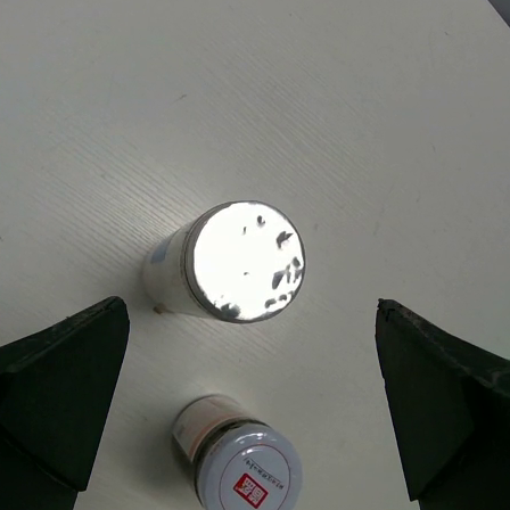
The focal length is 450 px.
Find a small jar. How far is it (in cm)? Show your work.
Position in the image: (247, 467)
Edge pixels: (194, 481), (289, 441)
Size in pixels = sqrt((289 - 194)^2 + (481 - 441)^2) = 103 px
Real size: about 5.9 cm
Depth = focal length * real size / size in pixels = 450 * 5.9 / 103 = 25.8 cm
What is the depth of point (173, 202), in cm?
34.5
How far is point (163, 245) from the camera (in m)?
0.272
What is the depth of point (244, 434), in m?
0.257
